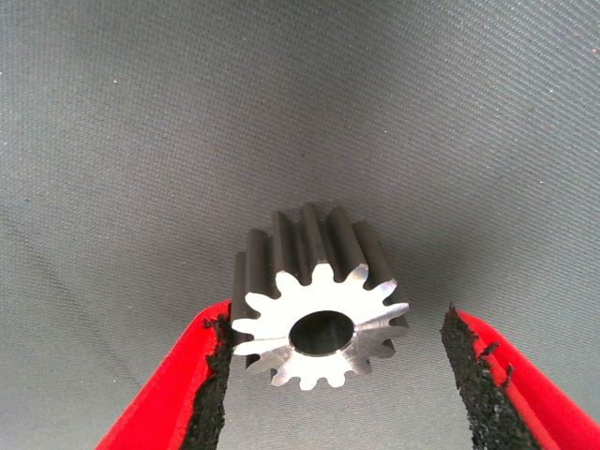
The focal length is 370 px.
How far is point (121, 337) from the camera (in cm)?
11.3
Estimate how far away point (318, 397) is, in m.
0.144
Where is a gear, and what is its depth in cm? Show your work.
Position in the image: (315, 304)
Endpoints: (234, 289), (408, 306)
Span in pixels = sqrt((408 - 234)^2 + (306 - 289)^2) = 175 px
Real span ≈ 4.0 cm
Distance from the camera = focal length * real span / span in pixels = 370 * 4.0 / 175 = 8.5 cm
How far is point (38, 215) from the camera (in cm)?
8.8
